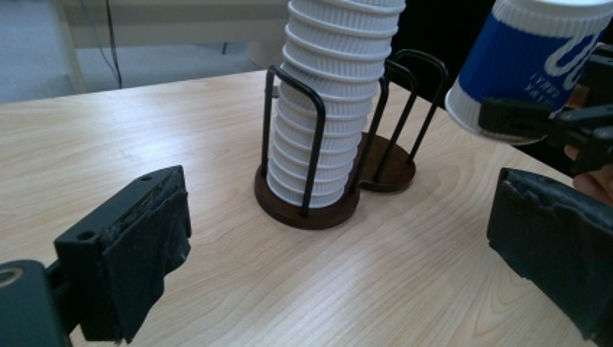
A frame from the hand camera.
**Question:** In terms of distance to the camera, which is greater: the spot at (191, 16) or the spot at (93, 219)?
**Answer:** spot at (191, 16)

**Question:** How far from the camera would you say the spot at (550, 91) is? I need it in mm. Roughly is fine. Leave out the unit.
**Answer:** 198

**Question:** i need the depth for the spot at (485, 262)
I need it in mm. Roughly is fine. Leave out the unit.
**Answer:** 290

